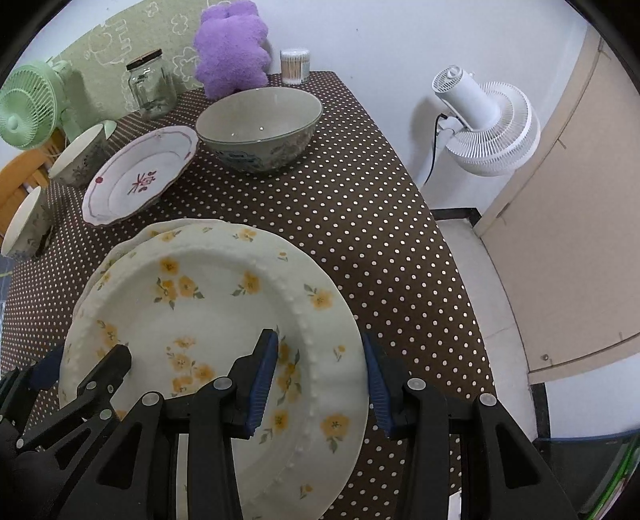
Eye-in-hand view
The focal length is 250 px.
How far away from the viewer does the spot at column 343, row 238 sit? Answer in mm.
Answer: 212 millimeters
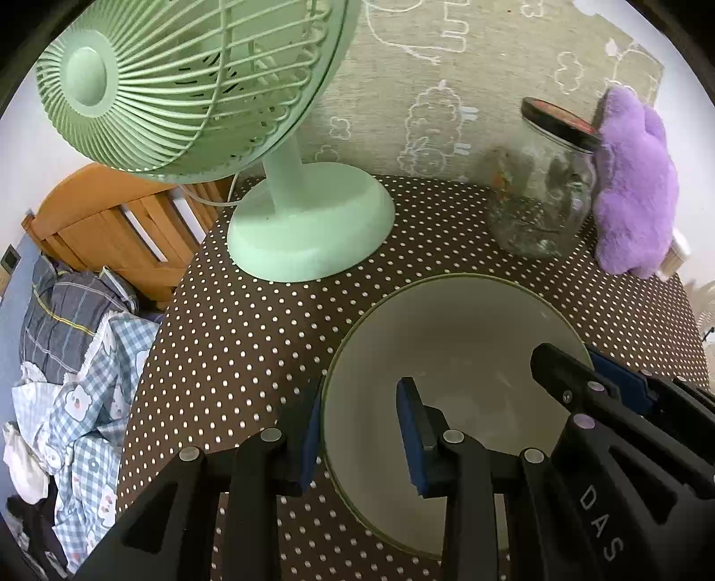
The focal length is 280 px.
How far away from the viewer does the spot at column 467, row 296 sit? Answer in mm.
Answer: 129 millimeters
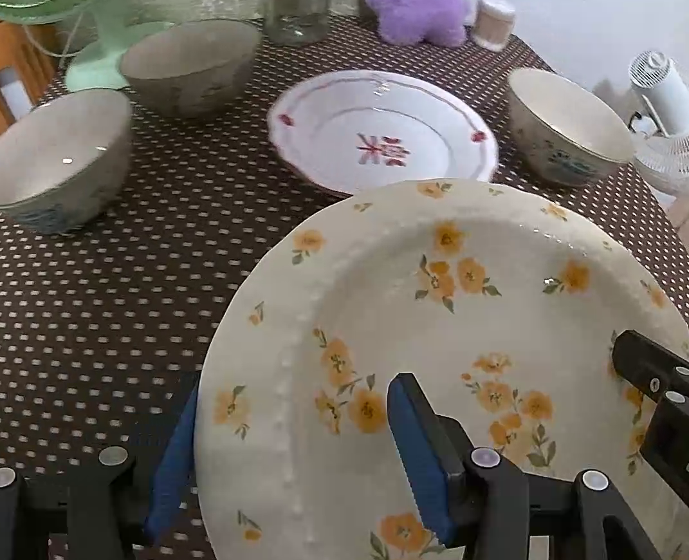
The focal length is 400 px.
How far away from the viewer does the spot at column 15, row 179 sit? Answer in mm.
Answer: 205 millimeters
